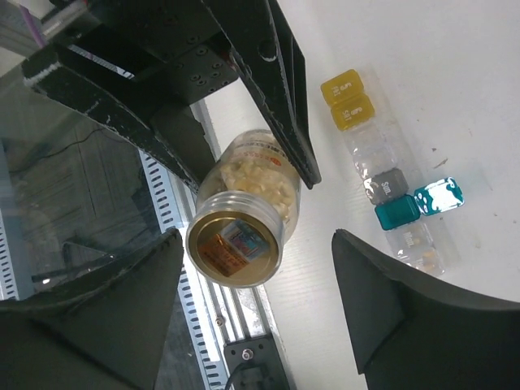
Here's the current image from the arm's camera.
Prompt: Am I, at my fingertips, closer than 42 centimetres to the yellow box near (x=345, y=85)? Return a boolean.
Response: True

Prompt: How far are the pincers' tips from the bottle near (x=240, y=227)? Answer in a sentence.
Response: The straight-line distance between the gripper tips and the bottle near (x=240, y=227) is 30 millimetres.

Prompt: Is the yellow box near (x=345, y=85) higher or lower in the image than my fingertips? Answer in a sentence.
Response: In the image, the yellow box near (x=345, y=85) appears higher than the fingertips.

